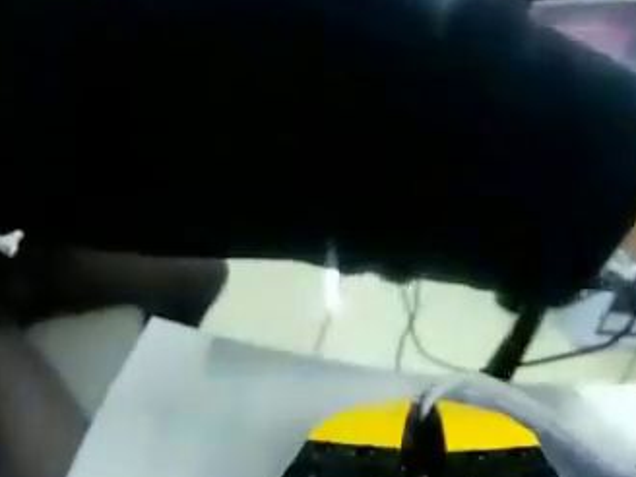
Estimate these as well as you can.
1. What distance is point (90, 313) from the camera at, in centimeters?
Looks like 50.1 centimeters.
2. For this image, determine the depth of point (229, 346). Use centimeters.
That's 29.4 centimeters.
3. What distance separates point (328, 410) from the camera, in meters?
I'd say 0.259 meters.
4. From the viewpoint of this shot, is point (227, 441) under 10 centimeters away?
no
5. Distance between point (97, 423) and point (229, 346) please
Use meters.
They're about 0.120 meters apart.
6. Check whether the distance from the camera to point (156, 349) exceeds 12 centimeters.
yes
